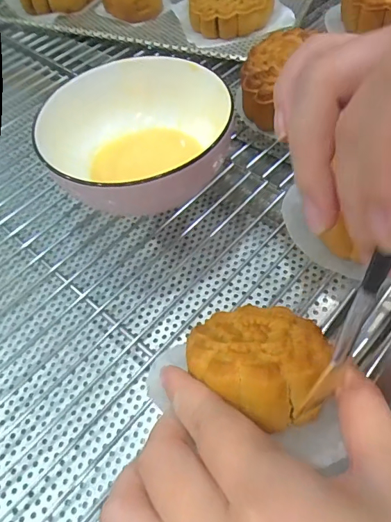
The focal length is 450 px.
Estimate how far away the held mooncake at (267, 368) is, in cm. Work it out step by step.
Opposite edges: (186, 358), (331, 358)
True size ~ 6.2 cm
Size in pixels = 331 - 186 = 145 px
Depth = focal length * true size / size in pixels = 450 * 6.2 / 145 = 19.2 cm
